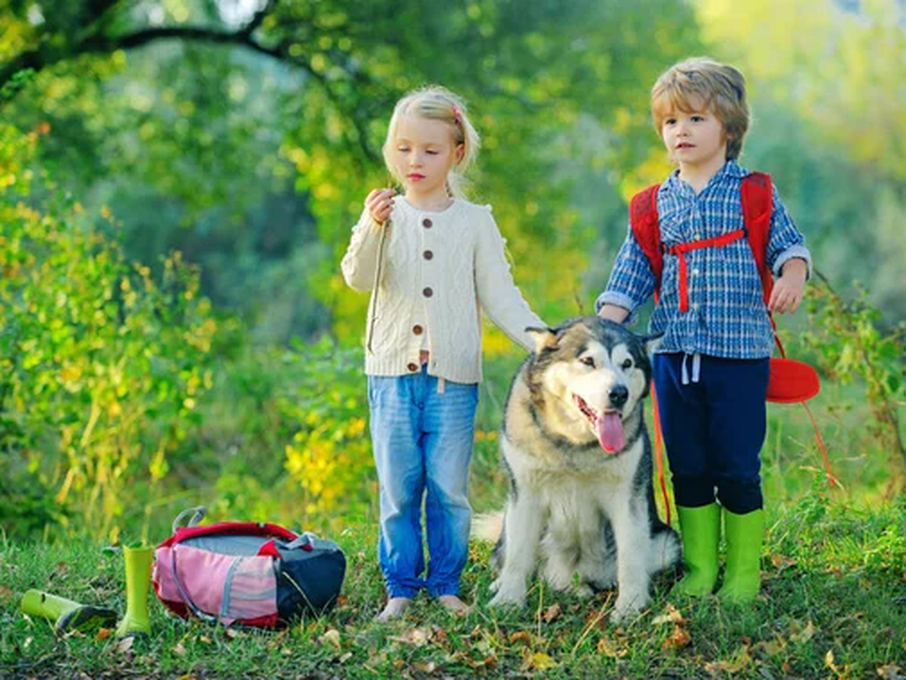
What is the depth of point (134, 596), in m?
3.51
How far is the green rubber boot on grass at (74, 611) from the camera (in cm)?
357.0
